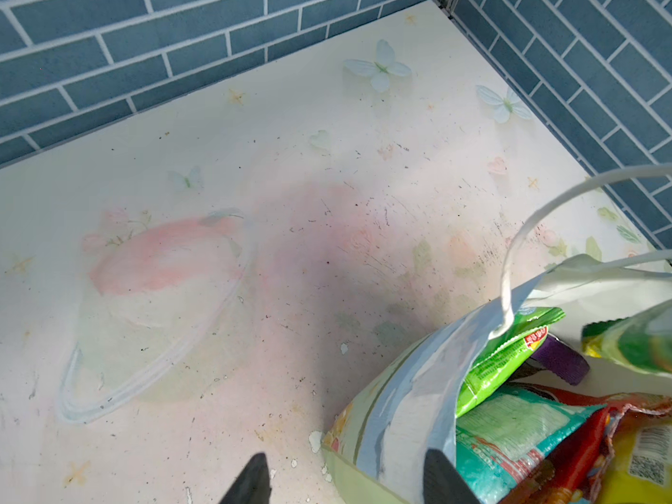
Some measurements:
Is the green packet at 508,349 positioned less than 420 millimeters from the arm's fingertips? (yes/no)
yes
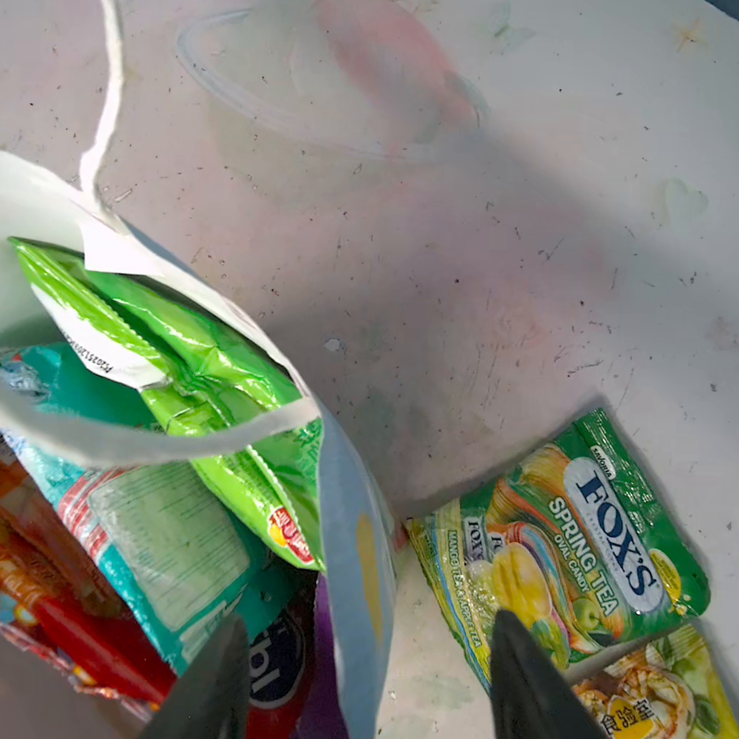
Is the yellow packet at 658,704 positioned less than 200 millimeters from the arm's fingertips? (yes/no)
no
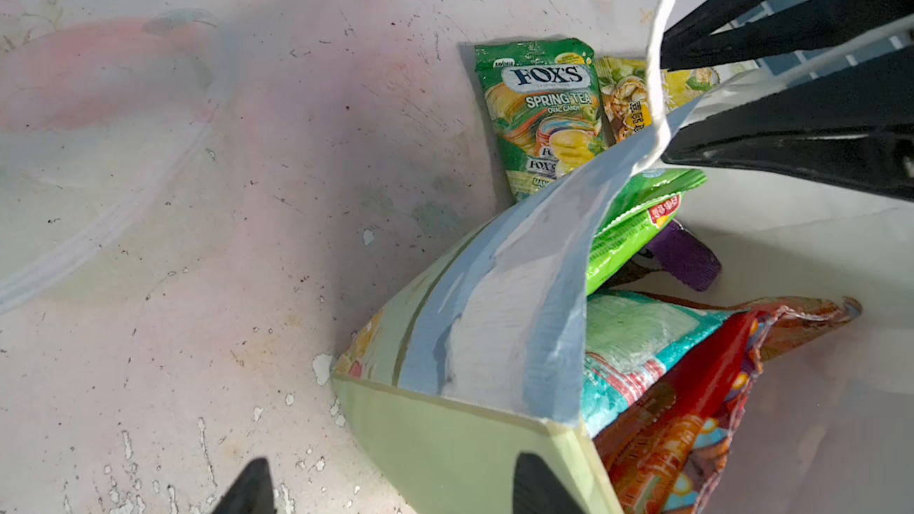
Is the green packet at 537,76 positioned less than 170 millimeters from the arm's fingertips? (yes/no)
no
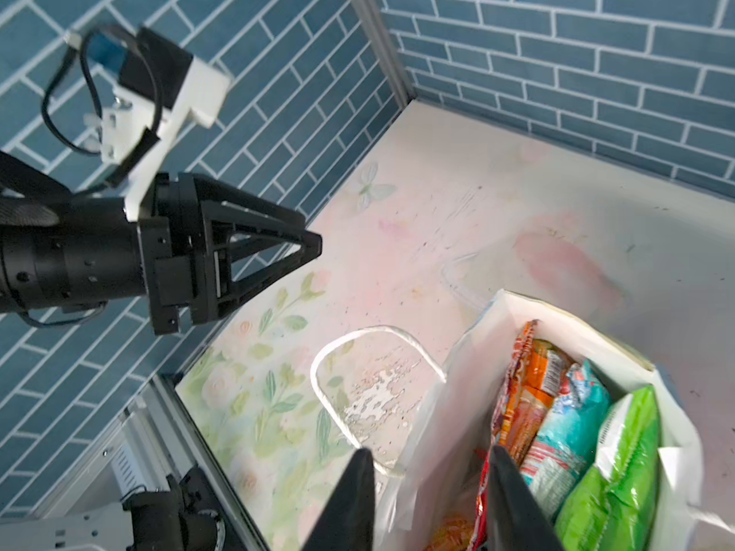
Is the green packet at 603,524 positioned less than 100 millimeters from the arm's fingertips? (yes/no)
no
